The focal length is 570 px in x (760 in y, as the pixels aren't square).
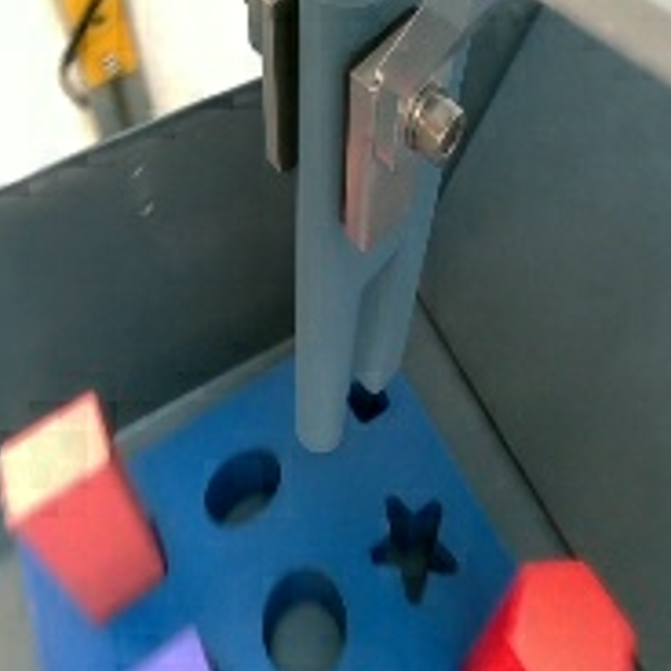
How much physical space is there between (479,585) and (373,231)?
0.20 metres

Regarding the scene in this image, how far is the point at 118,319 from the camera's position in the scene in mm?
357

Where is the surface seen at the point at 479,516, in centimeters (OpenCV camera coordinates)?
(7.9, 7.4, 32.2)

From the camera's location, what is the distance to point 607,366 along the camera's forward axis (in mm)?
351

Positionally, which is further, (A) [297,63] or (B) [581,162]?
(B) [581,162]

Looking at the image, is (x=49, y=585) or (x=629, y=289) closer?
(x=49, y=585)

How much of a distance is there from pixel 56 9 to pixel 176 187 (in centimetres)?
10.8

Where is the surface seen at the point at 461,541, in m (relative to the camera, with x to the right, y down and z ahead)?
(0.067, 0.083, 0.315)

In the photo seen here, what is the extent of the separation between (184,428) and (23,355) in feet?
0.34

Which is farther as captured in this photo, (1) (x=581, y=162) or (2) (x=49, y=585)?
(1) (x=581, y=162)

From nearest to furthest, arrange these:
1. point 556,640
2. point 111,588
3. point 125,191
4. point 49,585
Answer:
point 556,640 → point 111,588 → point 49,585 → point 125,191

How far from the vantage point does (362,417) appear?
14.98 inches

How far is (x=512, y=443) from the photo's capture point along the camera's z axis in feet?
1.27

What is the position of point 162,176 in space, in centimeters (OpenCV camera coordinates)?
(-10.4, -7.1, 33.3)

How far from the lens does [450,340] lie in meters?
0.42

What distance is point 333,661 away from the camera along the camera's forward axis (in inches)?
12.87

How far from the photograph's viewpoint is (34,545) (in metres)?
0.22

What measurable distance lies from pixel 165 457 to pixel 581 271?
0.27 m

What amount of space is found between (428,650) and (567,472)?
0.13m

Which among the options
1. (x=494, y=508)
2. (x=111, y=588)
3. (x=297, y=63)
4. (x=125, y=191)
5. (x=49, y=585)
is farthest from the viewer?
(x=494, y=508)

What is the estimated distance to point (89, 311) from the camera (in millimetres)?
345

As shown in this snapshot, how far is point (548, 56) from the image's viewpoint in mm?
387

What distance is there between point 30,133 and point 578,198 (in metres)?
0.36
